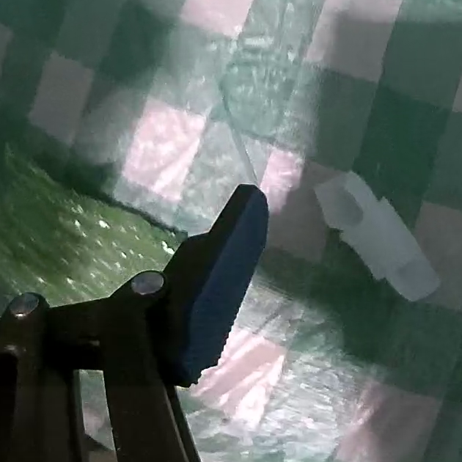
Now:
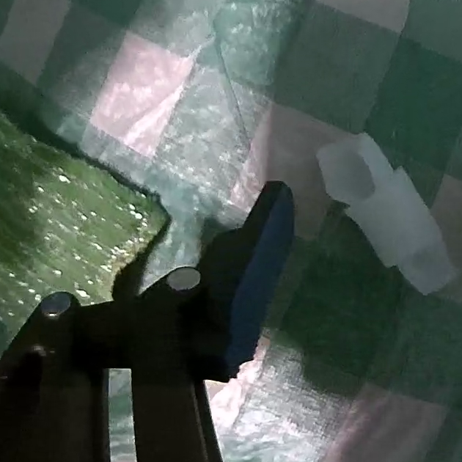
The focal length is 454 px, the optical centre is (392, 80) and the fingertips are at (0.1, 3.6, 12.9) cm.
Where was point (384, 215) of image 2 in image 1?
[372, 237]
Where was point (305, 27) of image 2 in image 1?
[297, 84]
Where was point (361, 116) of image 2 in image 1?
[350, 156]
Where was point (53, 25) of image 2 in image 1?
[80, 92]
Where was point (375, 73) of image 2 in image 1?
[359, 119]
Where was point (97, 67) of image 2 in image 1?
[124, 127]
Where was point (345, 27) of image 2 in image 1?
[330, 81]
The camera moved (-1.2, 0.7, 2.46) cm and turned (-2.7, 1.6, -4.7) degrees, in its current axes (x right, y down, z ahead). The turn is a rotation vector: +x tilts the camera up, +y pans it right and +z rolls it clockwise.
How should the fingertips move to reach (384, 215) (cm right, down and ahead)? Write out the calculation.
In image 1: (372, 237)
Lens distortion: small
Without the rotation = (372, 237) rotated by (2.7, -1.6, 4.7) degrees = (348, 211)
Parallax in x = 348 − 384 = -36 px
Pixels from centre = 348 − 392 = -44 px
Depth = (focal length × move right − pixels from centre × move ahead) ÷ parallax = (454 × (-1.2) − (-44) × 2.46) ÷ (-36) = (-544.8 − (-108.24)) ÷ (-36) = -436.56 ÷ (-36) = 12.1 cm
Right of the camera = (x − centre x) × depth ÷ focal length = (384 − 392) × 12.1 ÷ 454 = -0.2 cm
Down from the camera = (y − centre y) × depth ÷ focal length = (215 − 80) × 12.1 ÷ 454 = 3.6 cm
Offset = (right, down, depth) − fingertips = (-0.2, 3.6, 12.1) − (0.1, 3.6, 12.9) = (-0.3, 0.0, -0.8) cm
Between the fingers? yes
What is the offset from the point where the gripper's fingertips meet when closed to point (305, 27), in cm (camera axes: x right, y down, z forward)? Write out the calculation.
In image 1: (297, 84)
Lens distortion: small
Without the rotation = (297, 84) rotated by (2.7, -1.6, 4.7) degrees = (284, 54)
Parallax in y = 54 − 27 = 27 px
Pixels from centre = 54 − 80 = -26 px
Depth = (focal length × move down − pixels from centre × move ahead) ÷ parallax = (454 × 0.7 − (-26) × 2.46) ÷ 27 = (317.8 − (-63.96)) ÷ 27 = 381.76 ÷ 27 = 14.1 cm
Right of the camera = (x − centre x) × depth ÷ focal length = (305 − 392) × 14.1 ÷ 454 = -2.7 cm
Down from the camera = (y − centre y) × depth ÷ focal length = (27 − 80) × 14.1 ÷ 454 = -1.6 cm
Offset = (right, down, depth) − fingertips = (-2.7, -1.6, 14.1) − (0.1, 3.6, 12.9) = (-2.8, -5.2, 1.2) cm
Between the fingers? no
